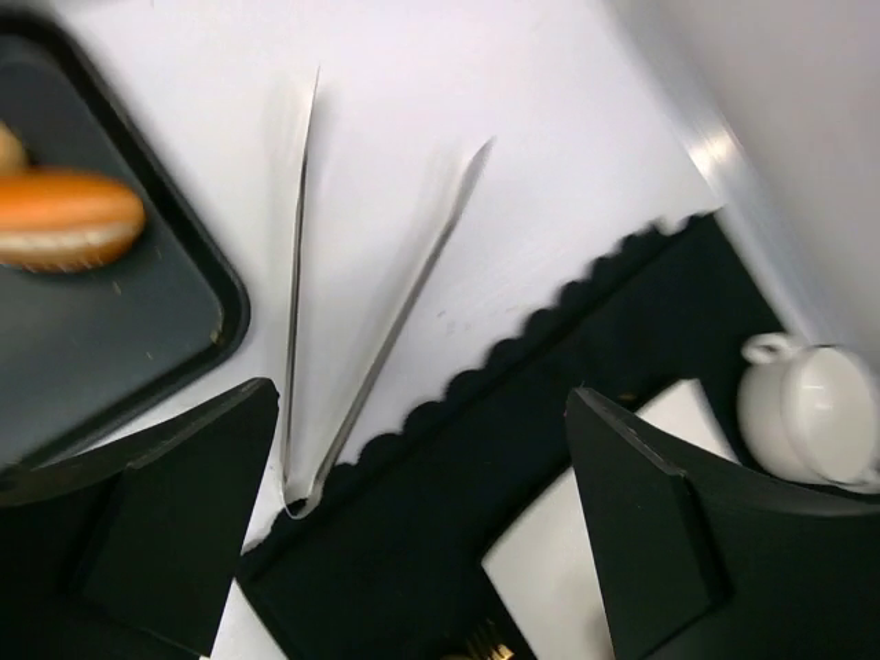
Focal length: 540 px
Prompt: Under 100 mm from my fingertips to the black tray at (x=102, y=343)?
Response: no

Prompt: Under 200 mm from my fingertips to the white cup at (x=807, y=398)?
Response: no

